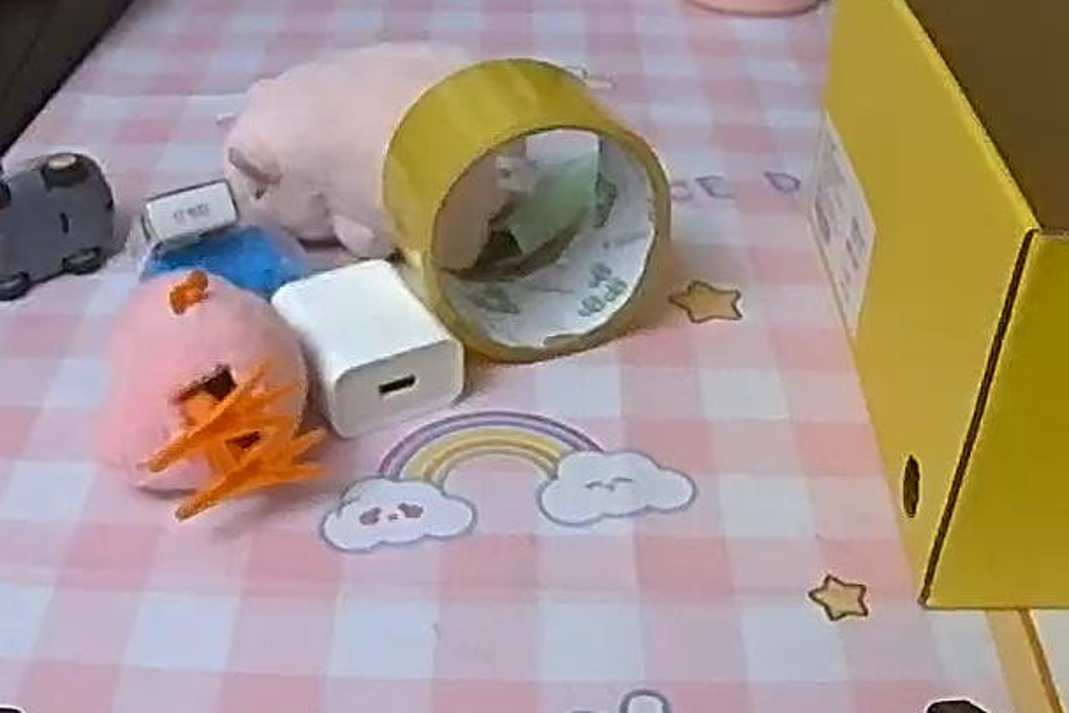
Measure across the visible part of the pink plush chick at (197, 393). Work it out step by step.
True span: about 6.4 cm
Opposite edges: (173, 279), (221, 500)
Span in the image = sqrt((221 - 173)^2 + (500 - 279)^2) = 226 px
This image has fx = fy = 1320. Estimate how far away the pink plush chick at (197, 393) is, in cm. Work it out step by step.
Distance = focal length * true span / span in the image = 1320 * 6.4 / 226 = 37.4 cm
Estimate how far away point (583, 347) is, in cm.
43.8
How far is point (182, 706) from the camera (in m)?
0.32
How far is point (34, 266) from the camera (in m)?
0.46
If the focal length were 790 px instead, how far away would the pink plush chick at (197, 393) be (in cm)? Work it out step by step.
Distance = focal length * true span / span in the image = 790 * 6.4 / 226 = 22.4 cm
